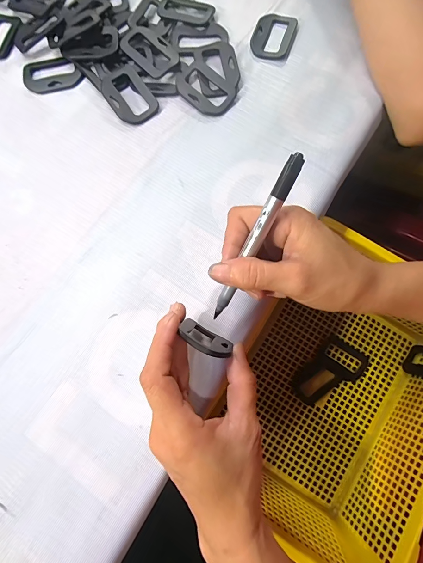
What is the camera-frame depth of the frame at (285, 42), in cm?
34.0
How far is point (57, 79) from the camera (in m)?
0.328
